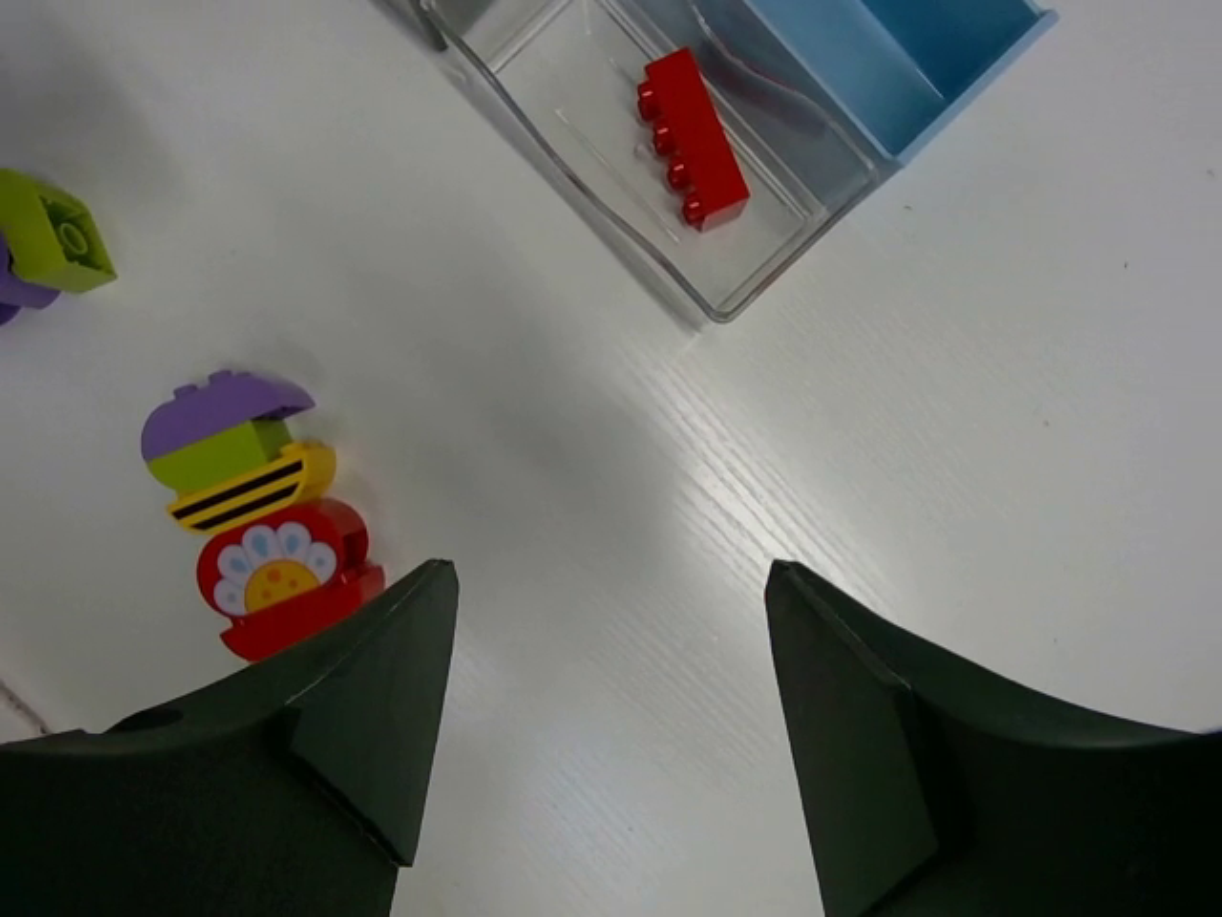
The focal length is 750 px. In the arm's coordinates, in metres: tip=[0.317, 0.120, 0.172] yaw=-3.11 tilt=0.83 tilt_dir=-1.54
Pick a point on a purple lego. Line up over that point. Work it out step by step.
Purple lego: at (231, 400)
Where the gripper would land: (616, 507)
Offset right in the image ~ -0.156 m
Offset up in the image ~ 0.047 m
Image right, in the arm's axes = (cos(yaw), sin(yaw)) = (cos(-3.11), sin(-3.11)) = (-1.000, -0.032)
Image up, in the arm's axes = (-sin(yaw), cos(yaw)) = (0.032, -1.000)
Move = offset right * image right + offset up * image up = -0.156 * (-1.000, -0.032) + 0.047 * (0.032, -1.000) = (0.158, -0.042) m
Target = tip + move = (0.317, 0.120) + (0.158, -0.042) = (0.475, 0.078) m
Distance to move = sqrt(0.158**2 + (-0.042)**2) = 0.163 m
Lined up before moving (within 0.02 m)? 0.163 >= 0.02, so no
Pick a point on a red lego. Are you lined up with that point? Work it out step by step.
Red lego: at (673, 96)
Where the gripper would land: (616, 507)
Offset right in the image ~ 0.024 m
Offset up in the image ~ 0.164 m
Image right, in the arm's axes = (cos(yaw), sin(yaw)) = (cos(-3.11), sin(-3.11)) = (-1.000, -0.032)
Image up, in the arm's axes = (-sin(yaw), cos(yaw)) = (0.032, -1.000)
Move = offset right * image right + offset up * image up = 0.024 * (-1.000, -0.032) + 0.164 * (0.032, -1.000) = (-0.019, -0.165) m
Target = tip + move = (0.317, 0.120) + (-0.019, -0.165) = (0.298, -0.045) m
Distance to move = sqrt((-0.019)**2 + (-0.165)**2) = 0.166 m
Lined up (within 0.02 m)? 0.166 >= 0.02, so no
